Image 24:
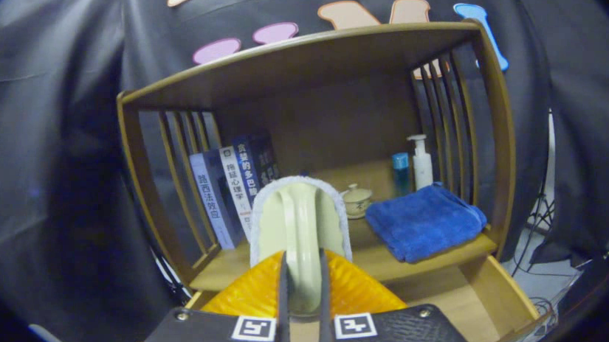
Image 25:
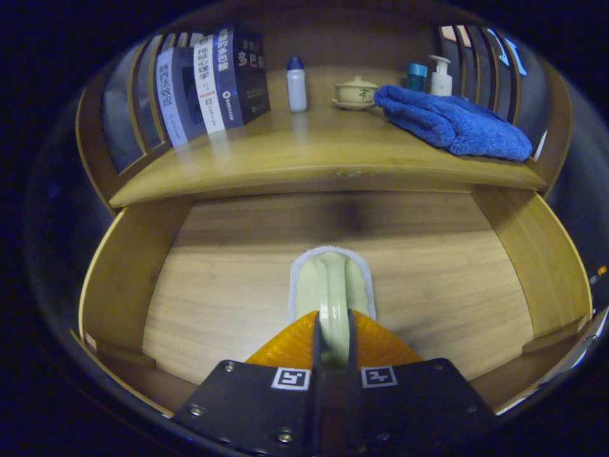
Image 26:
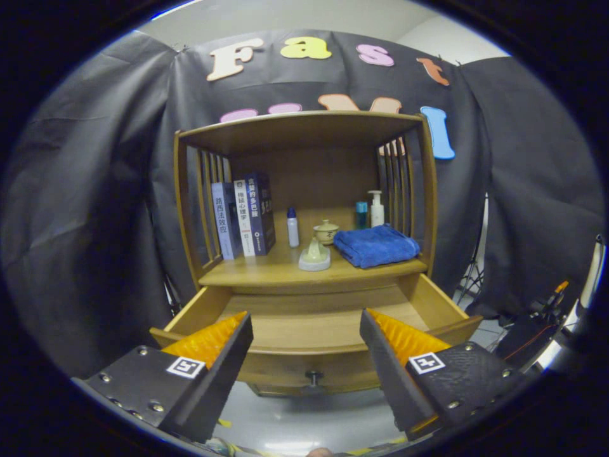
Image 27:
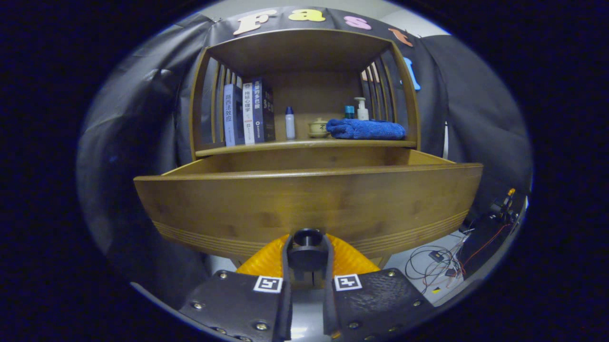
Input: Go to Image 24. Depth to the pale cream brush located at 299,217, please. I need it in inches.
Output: 5.8 inches
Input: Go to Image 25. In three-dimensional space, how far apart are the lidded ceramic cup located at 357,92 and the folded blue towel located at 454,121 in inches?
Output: 8.3 inches
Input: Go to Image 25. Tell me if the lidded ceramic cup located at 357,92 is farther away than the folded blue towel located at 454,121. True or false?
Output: true
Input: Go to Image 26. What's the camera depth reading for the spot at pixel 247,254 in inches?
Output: 24.0 inches
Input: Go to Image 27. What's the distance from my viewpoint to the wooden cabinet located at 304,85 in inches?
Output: 22.5 inches
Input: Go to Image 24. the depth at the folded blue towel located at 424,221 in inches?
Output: 14.2 inches
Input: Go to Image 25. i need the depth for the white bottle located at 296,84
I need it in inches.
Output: 11.0 inches
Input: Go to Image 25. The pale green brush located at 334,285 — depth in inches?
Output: 5.4 inches
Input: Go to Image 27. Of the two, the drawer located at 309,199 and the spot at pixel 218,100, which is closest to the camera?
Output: the drawer located at 309,199
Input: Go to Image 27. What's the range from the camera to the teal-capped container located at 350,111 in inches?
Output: 20.9 inches
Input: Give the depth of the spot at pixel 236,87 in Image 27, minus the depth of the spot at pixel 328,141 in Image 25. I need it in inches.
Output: 8.5 inches
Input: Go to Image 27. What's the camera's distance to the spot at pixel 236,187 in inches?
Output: 5.2 inches
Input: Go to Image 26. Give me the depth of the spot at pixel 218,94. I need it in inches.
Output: 25.1 inches
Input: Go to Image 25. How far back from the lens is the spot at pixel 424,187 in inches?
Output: 11.8 inches
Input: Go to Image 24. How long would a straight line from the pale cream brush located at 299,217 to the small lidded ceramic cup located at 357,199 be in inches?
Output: 15.9 inches
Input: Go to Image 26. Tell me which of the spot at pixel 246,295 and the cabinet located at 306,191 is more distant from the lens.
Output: the cabinet located at 306,191
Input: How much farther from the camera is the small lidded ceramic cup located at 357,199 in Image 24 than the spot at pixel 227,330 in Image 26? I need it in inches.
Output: 16.5 inches
